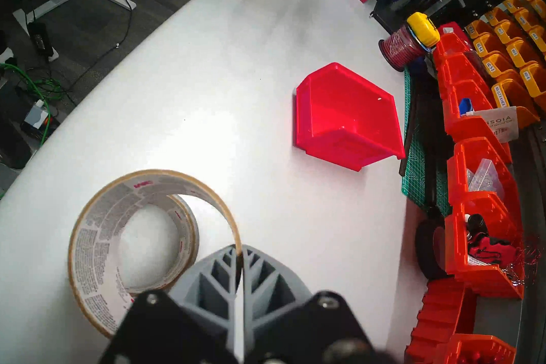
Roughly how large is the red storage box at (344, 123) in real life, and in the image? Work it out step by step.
Actual size ≈ 15.6 cm
Endpoints: (332, 63), (354, 170)
Size in pixels = sqrt((354 - 332)^2 + (170 - 63)^2) = 109 px
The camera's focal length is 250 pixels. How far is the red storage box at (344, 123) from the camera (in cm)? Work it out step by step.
Distance = focal length * actual size / size in pixels = 250 * 15.6 / 109 = 35.8 cm
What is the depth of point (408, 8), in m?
0.648
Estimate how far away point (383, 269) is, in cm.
34.6
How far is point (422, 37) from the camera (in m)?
0.475
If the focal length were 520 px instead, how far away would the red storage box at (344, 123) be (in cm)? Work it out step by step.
Distance = focal length * actual size / size in pixels = 520 * 15.6 / 109 = 74.4 cm
